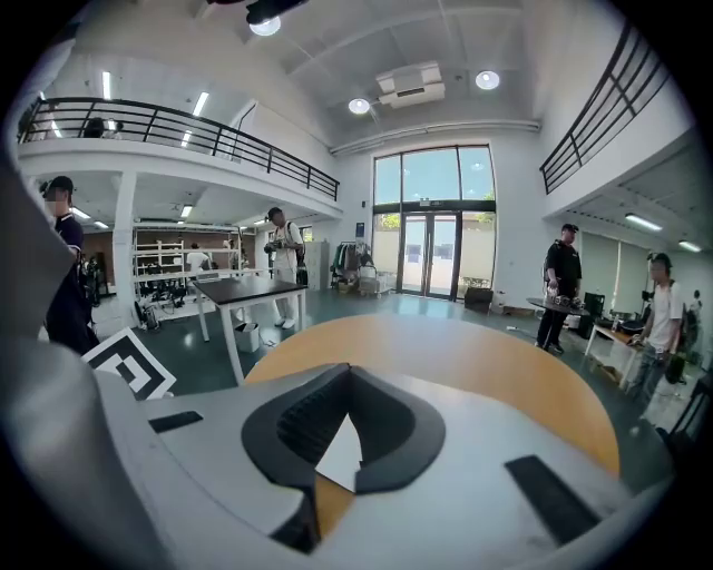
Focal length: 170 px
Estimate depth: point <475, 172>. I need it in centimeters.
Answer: 316.1 cm
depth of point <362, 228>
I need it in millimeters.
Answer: 4796 mm
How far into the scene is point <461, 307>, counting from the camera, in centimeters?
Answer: 334.7 cm
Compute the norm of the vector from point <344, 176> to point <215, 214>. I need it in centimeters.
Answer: 425.8 cm
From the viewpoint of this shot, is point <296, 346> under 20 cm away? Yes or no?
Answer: No
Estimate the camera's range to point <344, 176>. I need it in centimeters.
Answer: 486.3 cm
